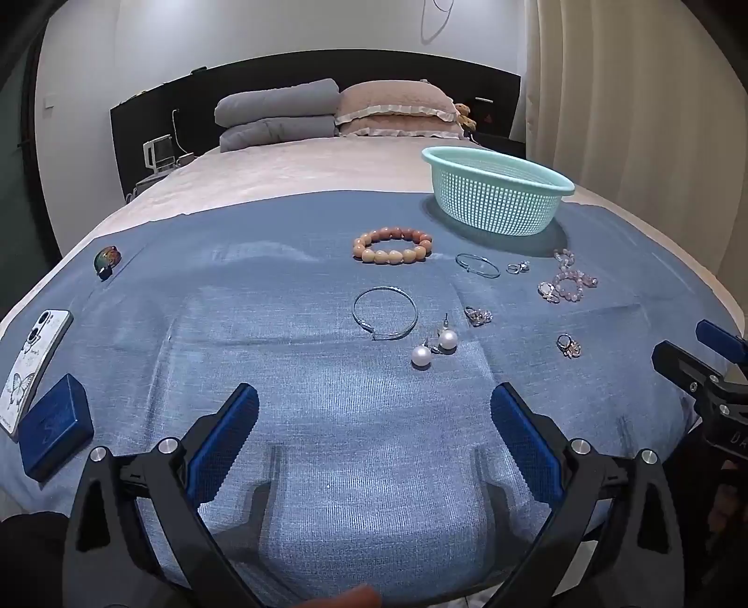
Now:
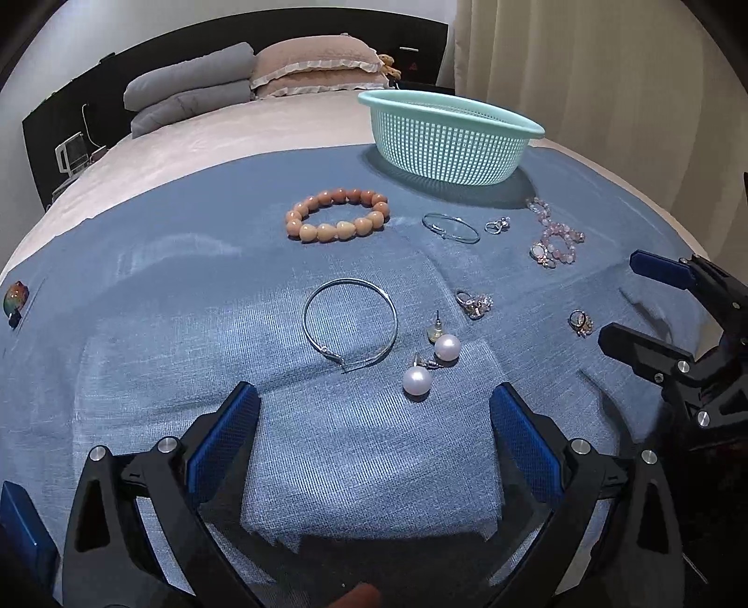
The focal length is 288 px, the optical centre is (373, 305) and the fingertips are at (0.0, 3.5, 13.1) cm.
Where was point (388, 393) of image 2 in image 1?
[400, 359]
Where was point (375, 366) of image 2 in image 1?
[395, 340]
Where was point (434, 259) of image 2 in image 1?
[455, 285]
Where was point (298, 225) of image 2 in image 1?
[362, 249]
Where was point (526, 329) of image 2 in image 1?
[514, 339]
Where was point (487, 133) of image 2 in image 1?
[526, 192]
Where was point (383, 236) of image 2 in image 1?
[423, 265]
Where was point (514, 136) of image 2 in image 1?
[550, 195]
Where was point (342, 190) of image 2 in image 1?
[399, 228]
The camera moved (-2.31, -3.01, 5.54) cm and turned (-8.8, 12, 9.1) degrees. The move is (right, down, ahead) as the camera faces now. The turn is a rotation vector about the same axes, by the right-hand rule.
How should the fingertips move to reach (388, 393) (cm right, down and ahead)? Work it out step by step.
Match in image 1: (400, 359)
Lens distortion: small
With the camera's turn undone = (400, 359) rotated by (8.8, -12, -9.1) degrees = (344, 314)
Disparity in y = 314 - 393 = -79 px
Pixels from centre = 314 - 305 = 9 px
Depth = (focal length · move down - pixels from centre · move ahead) / disparity = (288 · (-3.01) - 9 · 5.54) / (-79) = (-866.88 - 49.86) / (-79) = -916.74 / (-79) = 11.6 cm
Right of the camera ≈ 0.6 cm
Down from the camera ≈ 3.7 cm
From the fingertips = (right, down, depth) - fingertips = (0.6, 3.7, 11.6) - (0.0, 3.5, 13.1) = (0.6, 0.2, -1.5) cm
Between the fingers? yes
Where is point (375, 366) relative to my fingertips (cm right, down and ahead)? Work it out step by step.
Match in image 1: (395, 340)
Lens distortion: small
With the camera's turn undone = (395, 340) rotated by (8.8, -12, -9.1) degrees = (336, 297)
Disparity in y = 297 - 366 = -69 px
Pixels from centre = 297 - 305 = -8 px
Depth = (focal length · move down - pixels from centre · move ahead) / disparity = (288 · (-3.01) - (-8) · 5.54) / (-69) = (-866.88 - (-44.32)) / (-69) = -822.56 / (-69) = 11.9 cm
Right of the camera = (x - centre x) · depth / focal length = (375 - 373) · 11.9 / 288 = 0.1 cm
Down from the camera = (y - centre y) · depth / focal length = (366 - 305) · 11.9 / 288 = 2.5 cm
From the fingertips = (right, down, depth) - fingertips = (0.1, 2.5, 11.9) - (0.0, 3.5, 13.1) = (0.1, -1.0, -1.2) cm
Between the fingers? maybe
